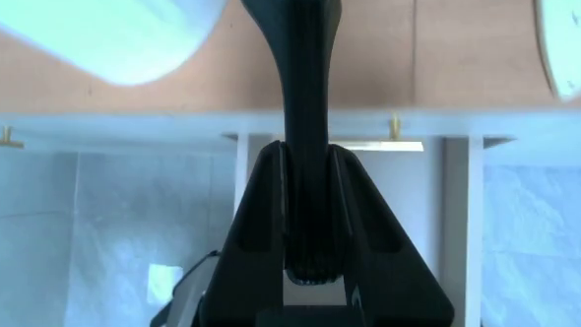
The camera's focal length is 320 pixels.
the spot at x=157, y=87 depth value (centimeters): 26.7
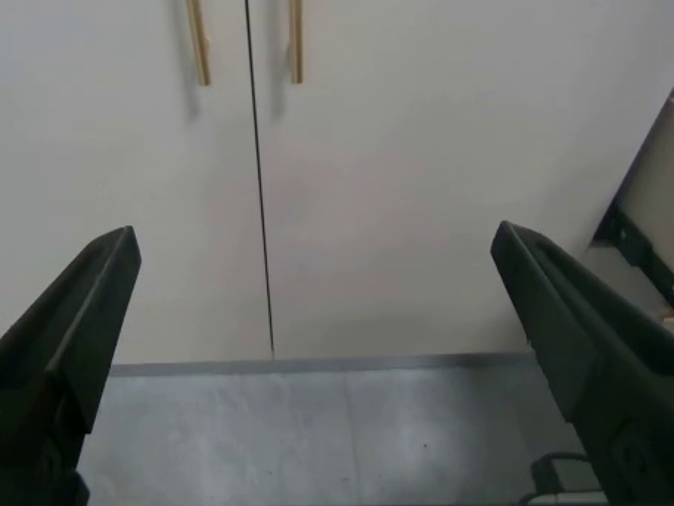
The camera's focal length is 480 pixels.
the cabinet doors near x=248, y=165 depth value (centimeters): 51.9
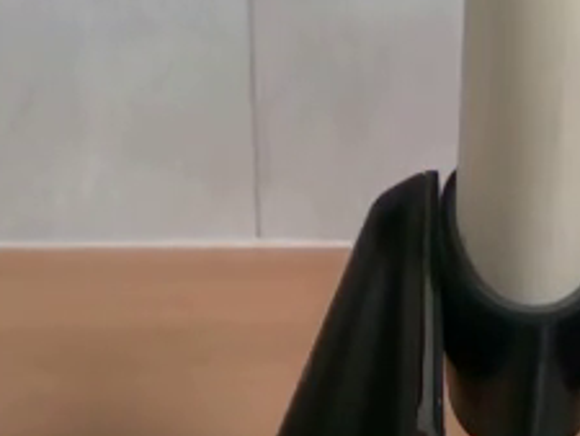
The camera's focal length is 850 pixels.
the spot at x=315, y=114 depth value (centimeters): 69.9
